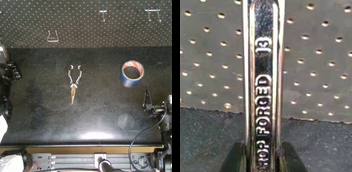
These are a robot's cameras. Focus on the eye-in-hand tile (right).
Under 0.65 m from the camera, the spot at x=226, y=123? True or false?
True.

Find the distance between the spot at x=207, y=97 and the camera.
Around 0.265 m.

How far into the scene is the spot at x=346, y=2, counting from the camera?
Around 0.179 m.

